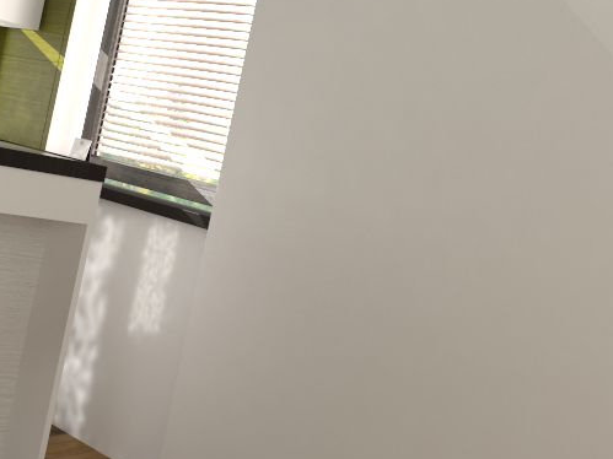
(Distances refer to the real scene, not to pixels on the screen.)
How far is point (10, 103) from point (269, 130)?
1.81m

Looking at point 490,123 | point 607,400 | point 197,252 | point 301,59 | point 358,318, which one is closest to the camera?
point 607,400

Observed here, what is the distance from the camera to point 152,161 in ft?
15.0

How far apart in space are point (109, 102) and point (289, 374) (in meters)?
1.82

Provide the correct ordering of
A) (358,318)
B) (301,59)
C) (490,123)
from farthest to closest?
(301,59) > (358,318) > (490,123)

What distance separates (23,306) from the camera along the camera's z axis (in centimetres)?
359

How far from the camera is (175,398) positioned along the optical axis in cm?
390

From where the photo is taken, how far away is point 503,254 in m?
3.10

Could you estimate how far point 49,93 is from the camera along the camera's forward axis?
4787mm

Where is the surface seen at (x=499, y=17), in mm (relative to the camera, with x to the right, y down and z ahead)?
(552, -611, 3172)

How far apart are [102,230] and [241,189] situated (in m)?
0.91

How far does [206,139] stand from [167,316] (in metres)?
0.74

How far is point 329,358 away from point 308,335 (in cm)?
11

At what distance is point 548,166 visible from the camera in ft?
9.95

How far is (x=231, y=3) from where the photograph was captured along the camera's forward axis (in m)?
4.35

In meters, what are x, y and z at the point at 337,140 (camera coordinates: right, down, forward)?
(0.10, -0.29, 3.52)

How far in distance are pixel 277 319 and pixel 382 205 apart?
55 centimetres

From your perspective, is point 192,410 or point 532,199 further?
point 192,410

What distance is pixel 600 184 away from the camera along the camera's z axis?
2932 mm

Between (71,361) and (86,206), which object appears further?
(71,361)

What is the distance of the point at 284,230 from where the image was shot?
143 inches

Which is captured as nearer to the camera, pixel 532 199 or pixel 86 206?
pixel 532 199

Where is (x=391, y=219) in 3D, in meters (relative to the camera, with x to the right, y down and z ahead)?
(0.25, -0.03, 3.36)
